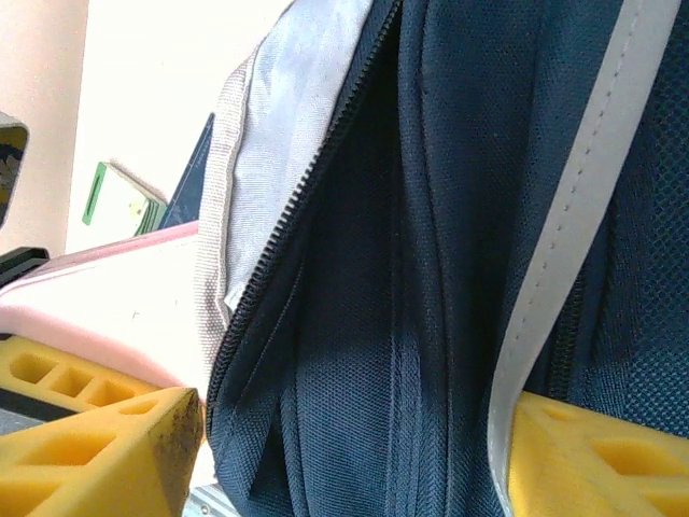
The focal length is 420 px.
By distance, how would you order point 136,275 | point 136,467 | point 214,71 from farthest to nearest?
point 214,71, point 136,275, point 136,467

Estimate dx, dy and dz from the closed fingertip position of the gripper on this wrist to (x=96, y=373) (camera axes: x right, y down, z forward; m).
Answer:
(-0.073, 0.000, 0.028)

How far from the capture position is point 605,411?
0.08m

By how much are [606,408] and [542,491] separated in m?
0.02

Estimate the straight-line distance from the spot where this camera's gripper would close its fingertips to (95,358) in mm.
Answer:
82

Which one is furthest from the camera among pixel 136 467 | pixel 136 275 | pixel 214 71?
pixel 214 71

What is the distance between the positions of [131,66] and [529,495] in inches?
25.92

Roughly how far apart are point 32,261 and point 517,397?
18.2 cm

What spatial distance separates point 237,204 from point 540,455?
0.08 metres

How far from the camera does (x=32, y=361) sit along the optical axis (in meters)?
0.12

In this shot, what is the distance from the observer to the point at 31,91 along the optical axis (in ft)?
2.08

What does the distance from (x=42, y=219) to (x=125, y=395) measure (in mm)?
703

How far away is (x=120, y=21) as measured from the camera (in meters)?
0.58

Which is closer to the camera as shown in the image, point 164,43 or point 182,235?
point 182,235

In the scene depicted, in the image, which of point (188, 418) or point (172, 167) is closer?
point (188, 418)

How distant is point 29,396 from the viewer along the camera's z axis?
111mm

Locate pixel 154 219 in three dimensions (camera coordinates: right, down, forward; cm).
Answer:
(-23.0, -4.8, 51.6)

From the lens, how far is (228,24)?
0.47m

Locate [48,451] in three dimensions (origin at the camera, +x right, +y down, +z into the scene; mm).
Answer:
(-48, 32, 69)

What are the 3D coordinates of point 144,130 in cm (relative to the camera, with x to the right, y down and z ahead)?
(-25.9, -16.7, 55.0)

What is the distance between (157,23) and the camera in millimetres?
539

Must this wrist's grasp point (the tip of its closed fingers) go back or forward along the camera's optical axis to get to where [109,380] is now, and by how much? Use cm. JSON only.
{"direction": "forward", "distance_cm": 2.7}

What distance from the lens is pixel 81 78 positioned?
25.05 inches

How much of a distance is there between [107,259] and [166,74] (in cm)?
49.3

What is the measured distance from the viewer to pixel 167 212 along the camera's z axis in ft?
1.68

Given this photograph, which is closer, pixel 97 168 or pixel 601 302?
pixel 601 302

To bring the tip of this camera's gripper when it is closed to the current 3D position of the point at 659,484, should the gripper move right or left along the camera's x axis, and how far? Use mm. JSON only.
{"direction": "right", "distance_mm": 43}
